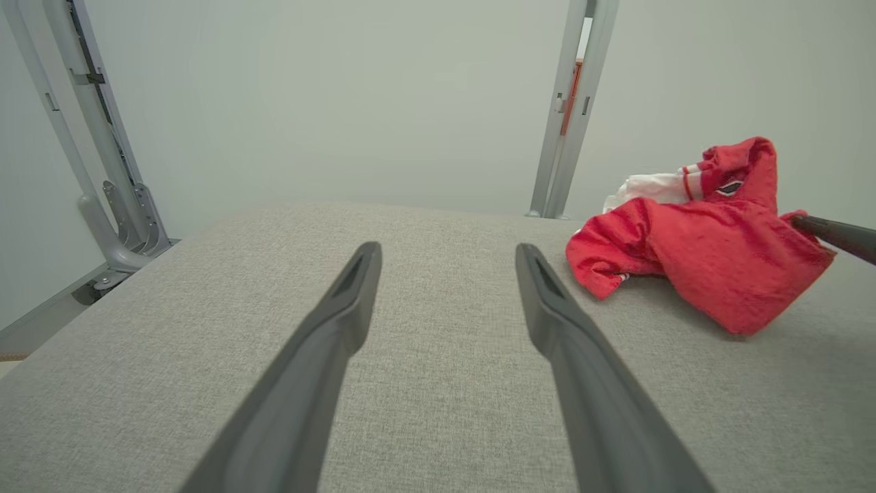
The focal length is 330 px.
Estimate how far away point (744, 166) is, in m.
0.288
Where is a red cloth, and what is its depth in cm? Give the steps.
Location: (740, 262)
Edges: (670, 204), (746, 335)
Size in pixels = √((746 - 670)² + (335 - 204)²) = 151 px
True size ≈ 12.2 cm
Distance from the camera = focal length × true size / size in pixels = 330 × 12.2 / 151 = 26.7 cm
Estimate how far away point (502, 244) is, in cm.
38.8
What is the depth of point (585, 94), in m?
0.651
